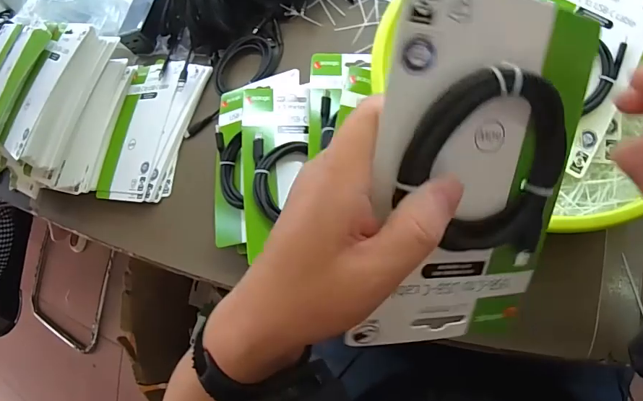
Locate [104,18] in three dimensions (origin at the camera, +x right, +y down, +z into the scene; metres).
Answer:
(-0.324, -0.246, 0.538)

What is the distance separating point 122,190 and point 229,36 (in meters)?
0.23

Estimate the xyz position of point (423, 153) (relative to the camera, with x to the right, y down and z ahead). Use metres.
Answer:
(0.039, -0.018, 0.168)

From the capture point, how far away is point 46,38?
0.49 metres

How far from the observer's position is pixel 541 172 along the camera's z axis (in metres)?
0.18

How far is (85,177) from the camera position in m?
0.53

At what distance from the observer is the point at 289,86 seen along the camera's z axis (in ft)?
1.47

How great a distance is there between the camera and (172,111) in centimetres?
52.6

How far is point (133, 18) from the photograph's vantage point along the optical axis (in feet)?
1.92

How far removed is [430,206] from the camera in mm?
163

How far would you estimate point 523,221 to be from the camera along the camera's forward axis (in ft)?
0.63

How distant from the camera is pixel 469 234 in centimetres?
18.3

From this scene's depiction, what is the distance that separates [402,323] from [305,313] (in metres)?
0.07

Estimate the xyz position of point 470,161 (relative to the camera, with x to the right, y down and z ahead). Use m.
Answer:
(0.063, -0.017, 0.182)
